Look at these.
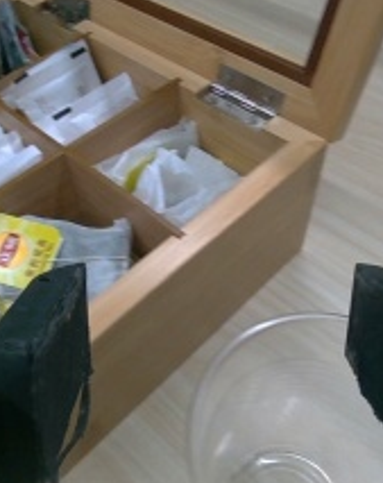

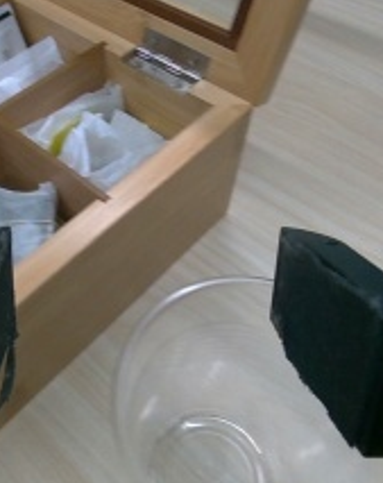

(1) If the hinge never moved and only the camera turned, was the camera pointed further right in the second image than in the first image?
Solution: yes
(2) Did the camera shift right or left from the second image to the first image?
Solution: left
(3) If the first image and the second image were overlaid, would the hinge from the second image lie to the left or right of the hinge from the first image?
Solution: left
